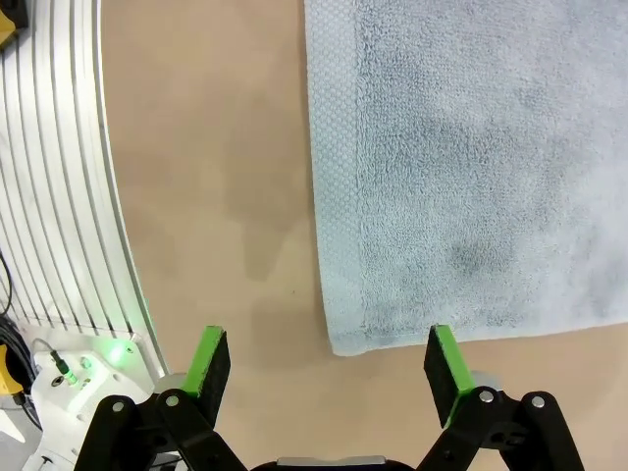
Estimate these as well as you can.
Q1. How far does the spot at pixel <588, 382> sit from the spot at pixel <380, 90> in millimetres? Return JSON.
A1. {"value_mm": 237}

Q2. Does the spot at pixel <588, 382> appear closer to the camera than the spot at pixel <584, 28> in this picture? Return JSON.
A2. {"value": false}

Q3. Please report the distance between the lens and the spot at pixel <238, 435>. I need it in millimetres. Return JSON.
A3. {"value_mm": 219}

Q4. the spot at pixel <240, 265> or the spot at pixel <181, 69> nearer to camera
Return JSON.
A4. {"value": "spot at pixel <181, 69>"}

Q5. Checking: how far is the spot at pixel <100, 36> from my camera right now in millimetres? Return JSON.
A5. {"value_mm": 122}

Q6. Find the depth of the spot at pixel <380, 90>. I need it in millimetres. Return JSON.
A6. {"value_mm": 128}

